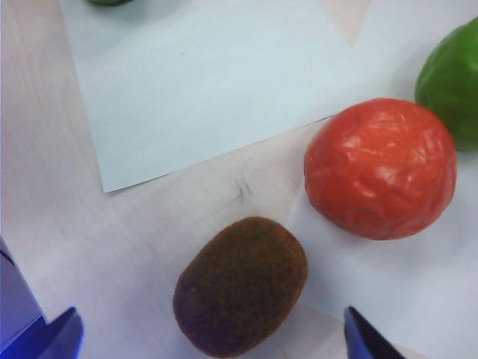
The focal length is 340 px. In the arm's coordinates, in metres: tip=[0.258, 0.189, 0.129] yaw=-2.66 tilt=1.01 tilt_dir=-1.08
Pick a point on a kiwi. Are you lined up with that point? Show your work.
Kiwi: pixel (240, 288)
Where the gripper would land if lowered vertically: (225, 323)
Error right in the image ≈ 0.006 m
Error up in the image ≈ 0.014 m
Image right, in the arm's axes = (cos(yaw), sin(yaw)) = (cos(-2.66), sin(-2.66)) = (-0.886, -0.463)
Image up, in the arm's axes = (-sin(yaw), cos(yaw)) = (0.463, -0.886)
Move = error right · image right + error up · image up = 0.006 · (-0.886, -0.463) + 0.014 · (0.463, -0.886) = (0.001, -0.015) m
New position = tip + move = (0.258, 0.189) + (0.001, -0.015) = (0.259, 0.174) m
Length of the move = √(0.001² + (-0.015)²) = 0.015 m
Lined up (within 0.02 m)? 0.015 < 0.02, so yes
